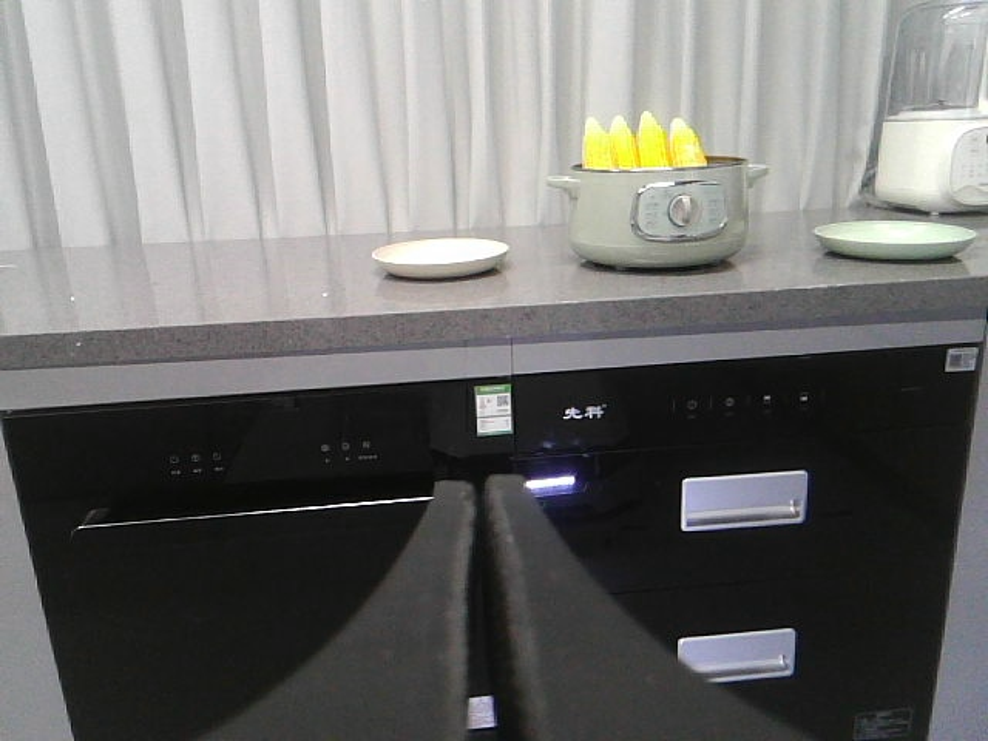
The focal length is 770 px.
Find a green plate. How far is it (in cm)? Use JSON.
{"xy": [942, 246], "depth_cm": 97.0}
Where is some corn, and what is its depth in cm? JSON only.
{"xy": [653, 150], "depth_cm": 108.3}
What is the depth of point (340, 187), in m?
1.474
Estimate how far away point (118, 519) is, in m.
0.916
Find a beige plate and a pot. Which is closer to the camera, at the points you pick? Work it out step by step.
Beige plate: at (448, 255), depth ≈ 109.6 cm
Pot: at (650, 216), depth ≈ 95.9 cm
Compare the depths: 95.9 < 109.6
Closer: pot
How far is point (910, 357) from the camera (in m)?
0.947
